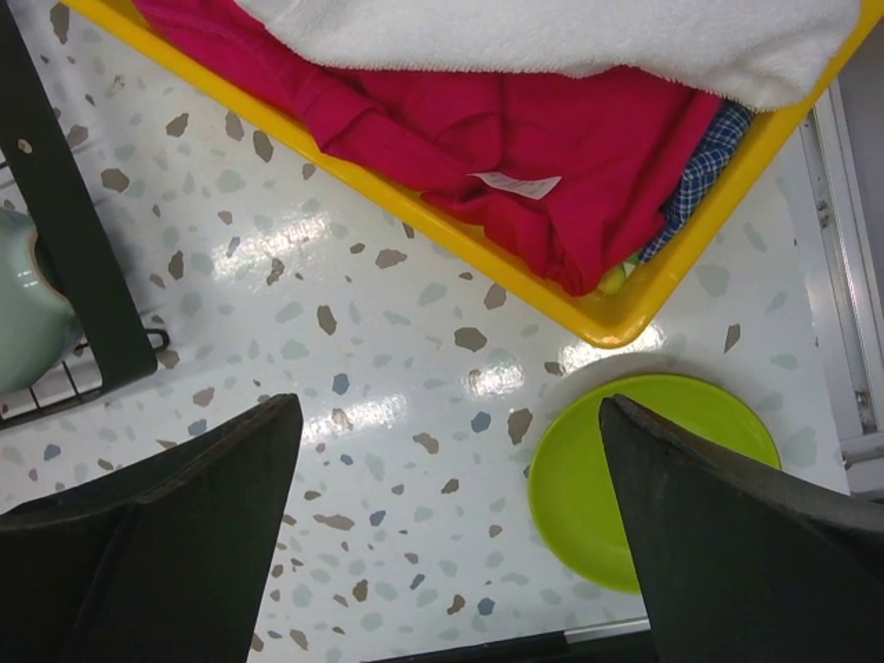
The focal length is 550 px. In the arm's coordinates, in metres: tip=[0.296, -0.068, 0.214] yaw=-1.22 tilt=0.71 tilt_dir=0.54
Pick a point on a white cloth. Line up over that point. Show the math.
White cloth: at (760, 54)
Going straight down, the gripper lands at: (502, 310)
Gap right in the image ≈ 0.111 m
Gap up in the image ≈ 0.121 m
Image right, in the arm's axes = (cos(yaw), sin(yaw)) = (cos(-1.22), sin(-1.22)) = (0.344, -0.939)
Image up, in the arm's axes = (-sin(yaw), cos(yaw)) = (0.939, 0.344)
Move = gap right · image right + gap up · image up = 0.111 · (0.344, -0.939) + 0.121 · (0.939, 0.344) = (0.152, -0.063) m
Goal = tip + move = (0.296, -0.068) + (0.152, -0.063) = (0.448, -0.131) m
Length of the move = √(0.152² + (-0.063)²) = 0.165 m
Lined up to begin with (within 0.02 m)? 0.165 ≥ 0.02, so no
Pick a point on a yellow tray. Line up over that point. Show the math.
Yellow tray: at (612, 321)
Going straight down, the gripper lands at: (502, 310)
Gap right in the image ≈ 0.062 m
Gap up in the image ≈ 0.003 m
Image right, in the arm's axes = (cos(yaw), sin(yaw)) = (cos(-1.22), sin(-1.22)) = (0.344, -0.939)
Image up, in the arm's axes = (-sin(yaw), cos(yaw)) = (0.939, 0.344)
Move = gap right · image right + gap up · image up = 0.062 · (0.344, -0.939) + 0.003 · (0.939, 0.344) = (0.024, -0.057) m
Goal = tip + move = (0.296, -0.068) + (0.024, -0.057) = (0.320, -0.125) m
Length of the move = √(0.024² + (-0.057)²) = 0.062 m
Lined up to begin with (within 0.02 m)? 0.062 ≥ 0.02, so no
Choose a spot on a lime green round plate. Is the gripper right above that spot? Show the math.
Lime green round plate: at (575, 511)
Going straight down, the gripper lands at: (502, 310)
Gap right in the image ≈ 0.051 m
Gap up in the image ≈ -0.132 m
Image right, in the arm's axes = (cos(yaw), sin(yaw)) = (cos(-1.22), sin(-1.22)) = (0.344, -0.939)
Image up, in the arm's axes = (-sin(yaw), cos(yaw)) = (0.939, 0.344)
Move = gap right · image right + gap up · image up = 0.051 · (0.344, -0.939) + (-0.132) · (0.939, 0.344) = (-0.106, -0.093) m
Goal = tip + move = (0.296, -0.068) + (-0.106, -0.093) = (0.190, -0.161) m
Length of the move = √((-0.106)² + (-0.093)²) = 0.141 m
Lined up (within 0.02 m)? 0.141 ≥ 0.02, so no
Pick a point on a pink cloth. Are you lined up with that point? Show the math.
Pink cloth: at (618, 131)
Going straight down, the gripper lands at: (502, 310)
Gap right in the image ≈ 0.059 m
Gap up in the image ≈ 0.097 m
Image right, in the arm's axes = (cos(yaw), sin(yaw)) = (cos(-1.22), sin(-1.22)) = (0.344, -0.939)
Image up, in the arm's axes = (-sin(yaw), cos(yaw)) = (0.939, 0.344)
Move = gap right · image right + gap up · image up = 0.059 · (0.344, -0.939) + 0.097 · (0.939, 0.344) = (0.111, -0.022) m
Goal = tip + move = (0.296, -0.068) + (0.111, -0.022) = (0.407, -0.090) m
Length of the move = √(0.111² + (-0.022)²) = 0.113 m
Lined up (within 0.02 m)? 0.113 ≥ 0.02, so no
